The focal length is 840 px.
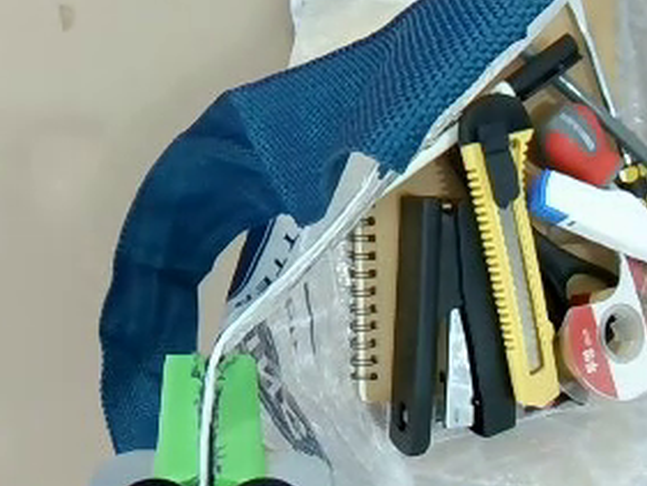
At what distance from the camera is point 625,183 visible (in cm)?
38.7

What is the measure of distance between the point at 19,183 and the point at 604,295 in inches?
10.99

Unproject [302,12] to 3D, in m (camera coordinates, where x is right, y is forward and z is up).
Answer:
(-0.009, 0.385, 0.109)

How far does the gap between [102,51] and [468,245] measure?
0.193 m

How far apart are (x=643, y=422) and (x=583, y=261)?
0.081m

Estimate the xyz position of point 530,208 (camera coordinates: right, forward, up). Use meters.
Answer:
(0.092, 0.364, 0.014)

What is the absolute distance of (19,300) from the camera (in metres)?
0.382

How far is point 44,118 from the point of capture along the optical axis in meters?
0.377

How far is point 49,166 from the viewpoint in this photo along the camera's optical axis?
379 mm

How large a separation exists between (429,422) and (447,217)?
91mm

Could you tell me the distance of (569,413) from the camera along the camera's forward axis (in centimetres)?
37.9

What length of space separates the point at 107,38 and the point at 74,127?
0.046m

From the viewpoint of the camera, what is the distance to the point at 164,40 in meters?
0.383

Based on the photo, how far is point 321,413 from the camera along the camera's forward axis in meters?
0.389

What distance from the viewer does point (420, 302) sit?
36.5cm

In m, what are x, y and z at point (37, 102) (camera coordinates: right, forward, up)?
(-0.135, 0.376, 0.066)

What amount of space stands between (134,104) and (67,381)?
138 mm

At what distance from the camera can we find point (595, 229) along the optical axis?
364mm
